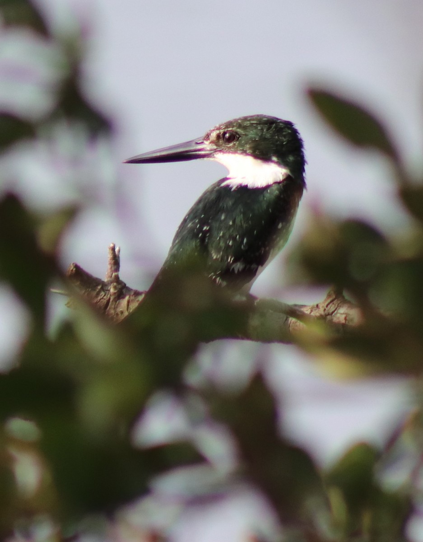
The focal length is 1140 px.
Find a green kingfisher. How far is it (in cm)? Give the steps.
Location: (240, 198)
Endpoints: (214, 281), (266, 116)
Apparent size = √((266 − 214)² + (281 − 116)²) = 173 px
Real size ≈ 9.1 cm
Depth = focal length × real size ÷ apparent size = 1140 × 9.1 ÷ 173 = 60.0 cm
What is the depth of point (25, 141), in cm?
30.3
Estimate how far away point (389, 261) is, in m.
0.285
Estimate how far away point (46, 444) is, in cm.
28.4
